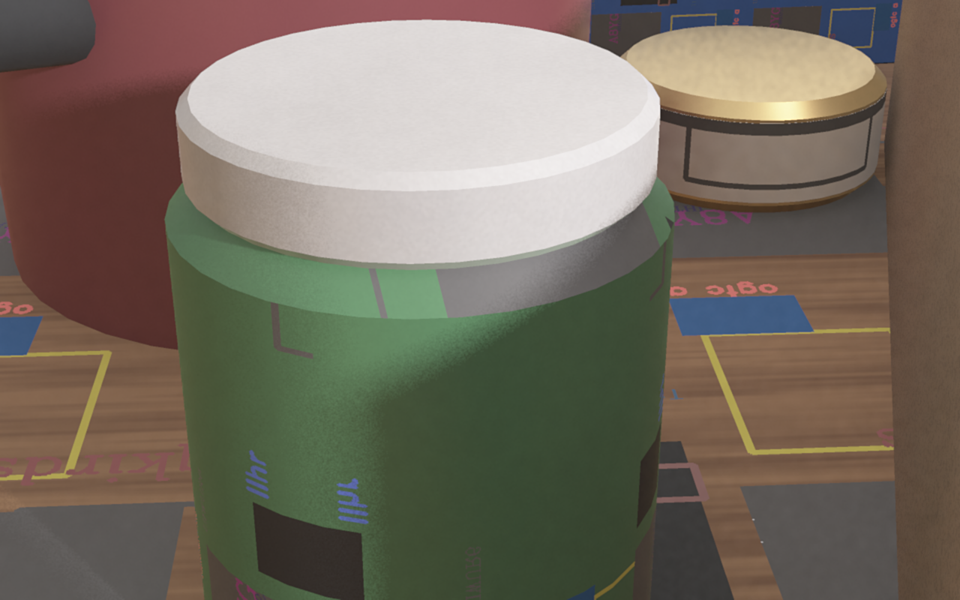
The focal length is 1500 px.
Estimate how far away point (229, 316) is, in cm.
22.1
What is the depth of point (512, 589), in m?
0.235
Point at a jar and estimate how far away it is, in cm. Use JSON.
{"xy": [422, 315], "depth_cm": 21.0}
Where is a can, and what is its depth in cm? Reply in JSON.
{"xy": [762, 116], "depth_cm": 43.5}
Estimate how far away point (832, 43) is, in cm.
48.7
